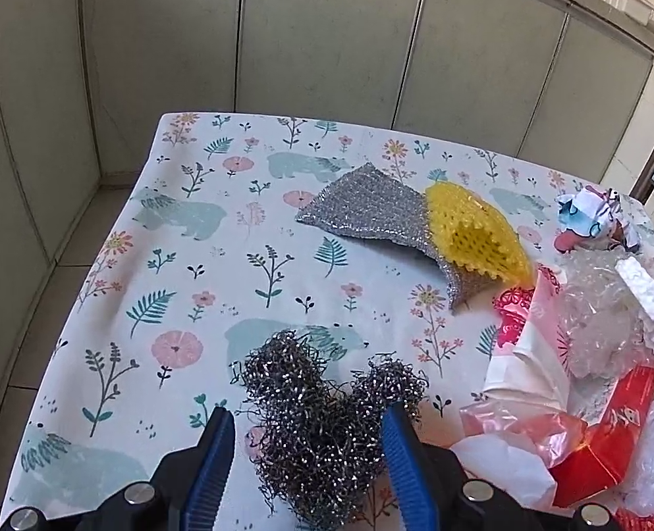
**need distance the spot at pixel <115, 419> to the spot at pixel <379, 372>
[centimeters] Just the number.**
10.9

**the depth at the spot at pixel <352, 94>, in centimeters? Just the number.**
94.9

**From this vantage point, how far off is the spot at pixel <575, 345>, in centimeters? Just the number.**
16.0

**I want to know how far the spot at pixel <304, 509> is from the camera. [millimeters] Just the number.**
111

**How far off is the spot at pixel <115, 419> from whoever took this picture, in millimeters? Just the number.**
141

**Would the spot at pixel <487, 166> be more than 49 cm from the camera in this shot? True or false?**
False

